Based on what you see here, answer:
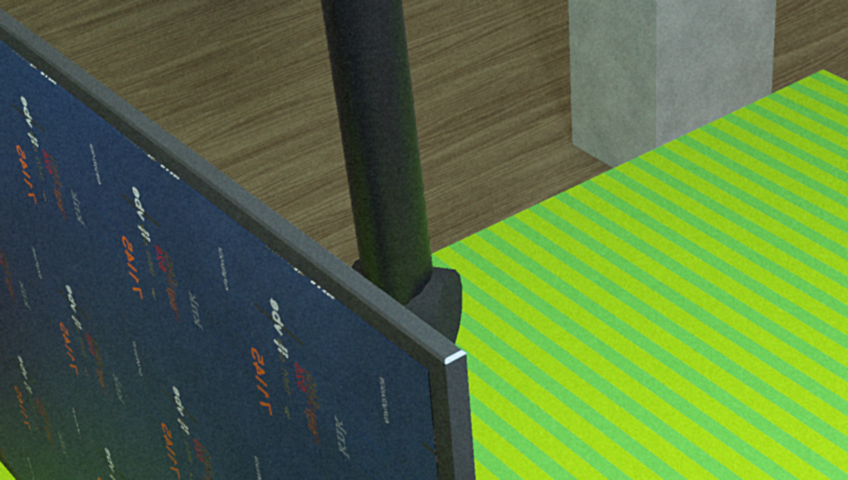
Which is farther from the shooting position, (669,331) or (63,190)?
(669,331)

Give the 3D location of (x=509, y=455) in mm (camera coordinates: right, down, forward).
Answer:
(61, 155, 1193)

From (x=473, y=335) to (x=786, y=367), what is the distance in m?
0.24

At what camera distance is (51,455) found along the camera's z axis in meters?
0.93

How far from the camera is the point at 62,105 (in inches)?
26.80

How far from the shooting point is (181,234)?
0.63 metres

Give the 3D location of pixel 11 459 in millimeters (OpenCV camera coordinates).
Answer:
(-252, 134, 1015)

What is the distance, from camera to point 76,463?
891mm

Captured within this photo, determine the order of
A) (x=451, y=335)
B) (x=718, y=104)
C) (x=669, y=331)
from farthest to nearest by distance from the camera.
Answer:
(x=718, y=104) → (x=669, y=331) → (x=451, y=335)

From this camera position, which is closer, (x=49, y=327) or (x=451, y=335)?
(x=49, y=327)

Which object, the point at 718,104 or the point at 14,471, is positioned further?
the point at 718,104

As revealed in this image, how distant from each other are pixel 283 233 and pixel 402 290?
49.8 centimetres

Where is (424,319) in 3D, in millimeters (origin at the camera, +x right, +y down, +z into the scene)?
(0, 51, 1056)

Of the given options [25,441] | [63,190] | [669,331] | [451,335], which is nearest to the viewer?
[63,190]

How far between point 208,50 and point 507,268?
2.05m

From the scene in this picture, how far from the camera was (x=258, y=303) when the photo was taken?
593 millimetres

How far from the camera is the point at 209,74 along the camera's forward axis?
10.660ft

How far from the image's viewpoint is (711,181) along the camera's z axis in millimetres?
1472

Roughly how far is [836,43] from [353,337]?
2.78 m

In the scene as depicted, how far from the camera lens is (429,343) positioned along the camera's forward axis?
19.74 inches

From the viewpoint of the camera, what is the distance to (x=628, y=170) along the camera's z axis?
149.7 centimetres

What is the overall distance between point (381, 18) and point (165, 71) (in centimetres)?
239.6

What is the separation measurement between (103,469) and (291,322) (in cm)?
31.3
